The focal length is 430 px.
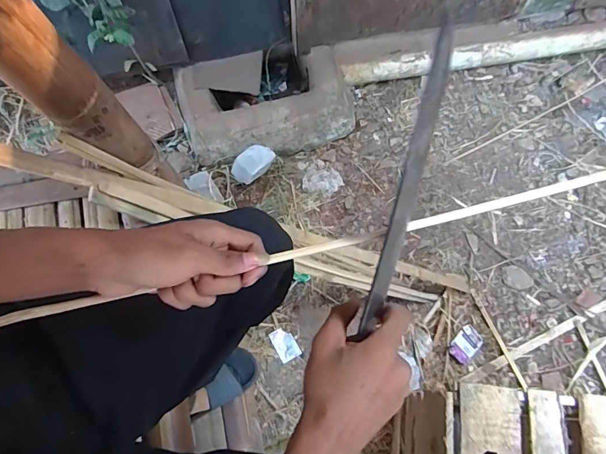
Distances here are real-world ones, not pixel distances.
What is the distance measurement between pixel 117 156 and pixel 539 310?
120.3 centimetres

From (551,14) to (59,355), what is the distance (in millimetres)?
1781

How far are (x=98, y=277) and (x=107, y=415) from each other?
18.8 centimetres

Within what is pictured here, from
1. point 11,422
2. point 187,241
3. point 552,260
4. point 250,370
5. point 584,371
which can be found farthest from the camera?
point 552,260

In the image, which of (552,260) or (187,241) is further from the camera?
(552,260)

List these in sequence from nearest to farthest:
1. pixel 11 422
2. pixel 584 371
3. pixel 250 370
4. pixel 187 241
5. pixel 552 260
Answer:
pixel 187 241 < pixel 11 422 < pixel 250 370 < pixel 584 371 < pixel 552 260

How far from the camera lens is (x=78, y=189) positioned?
1.950 ft

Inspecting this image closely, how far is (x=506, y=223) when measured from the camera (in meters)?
1.344

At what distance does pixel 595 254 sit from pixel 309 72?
3.497 feet

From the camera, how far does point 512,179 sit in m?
1.402

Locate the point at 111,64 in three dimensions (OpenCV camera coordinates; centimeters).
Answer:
(-60.3, -51.0, 131.4)

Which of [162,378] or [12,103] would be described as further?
[12,103]

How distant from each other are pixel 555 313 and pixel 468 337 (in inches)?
10.55

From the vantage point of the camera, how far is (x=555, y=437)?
75.7 cm

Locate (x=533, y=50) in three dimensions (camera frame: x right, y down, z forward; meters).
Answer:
(0.795, -0.614, 1.509)

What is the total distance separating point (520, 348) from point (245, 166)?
36.90 inches

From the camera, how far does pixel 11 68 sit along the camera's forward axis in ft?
1.241

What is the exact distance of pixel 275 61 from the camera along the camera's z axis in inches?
62.10

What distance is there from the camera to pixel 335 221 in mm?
1327

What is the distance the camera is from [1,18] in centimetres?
34.3

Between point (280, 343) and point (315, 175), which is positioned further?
point (315, 175)

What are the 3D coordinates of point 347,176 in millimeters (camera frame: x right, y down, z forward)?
(143, -167, 1407)

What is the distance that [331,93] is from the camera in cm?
135.9
